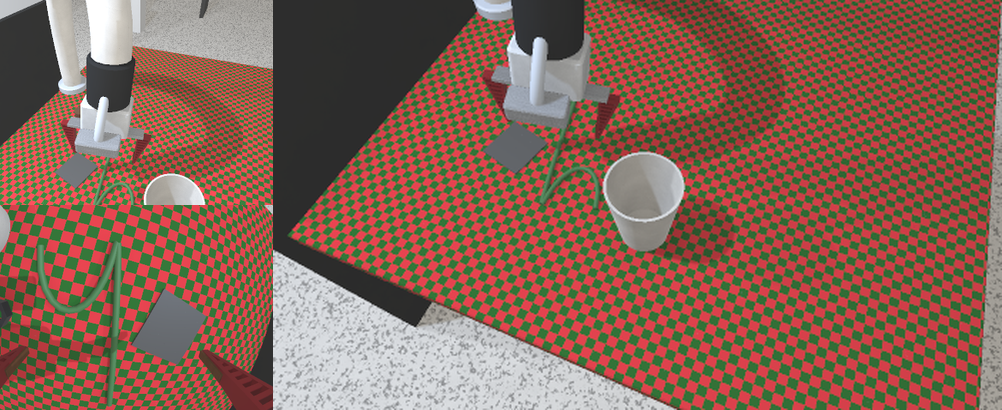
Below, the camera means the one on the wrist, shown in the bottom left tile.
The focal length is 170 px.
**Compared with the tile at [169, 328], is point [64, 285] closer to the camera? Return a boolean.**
true

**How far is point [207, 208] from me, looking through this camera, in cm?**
16.4 centimeters

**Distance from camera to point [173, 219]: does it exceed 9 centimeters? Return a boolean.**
true

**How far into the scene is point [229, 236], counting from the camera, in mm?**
179 millimeters

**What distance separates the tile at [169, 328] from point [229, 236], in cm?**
14.1 centimeters

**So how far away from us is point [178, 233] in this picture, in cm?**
16.1 centimeters

